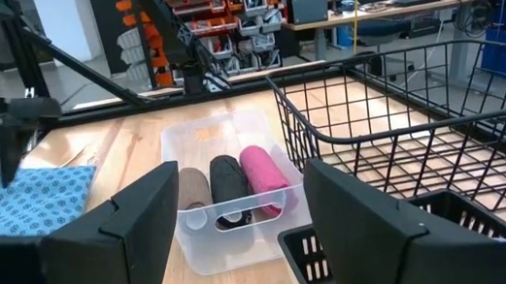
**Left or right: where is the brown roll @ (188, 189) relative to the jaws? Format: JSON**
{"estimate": "left"}

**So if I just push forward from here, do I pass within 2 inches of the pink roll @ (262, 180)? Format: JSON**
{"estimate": false}

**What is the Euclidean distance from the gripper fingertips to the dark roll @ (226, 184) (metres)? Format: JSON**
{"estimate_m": 0.248}

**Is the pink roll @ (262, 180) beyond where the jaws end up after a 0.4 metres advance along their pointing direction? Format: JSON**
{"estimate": false}

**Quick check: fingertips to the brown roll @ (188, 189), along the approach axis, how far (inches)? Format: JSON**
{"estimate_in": 7.7}

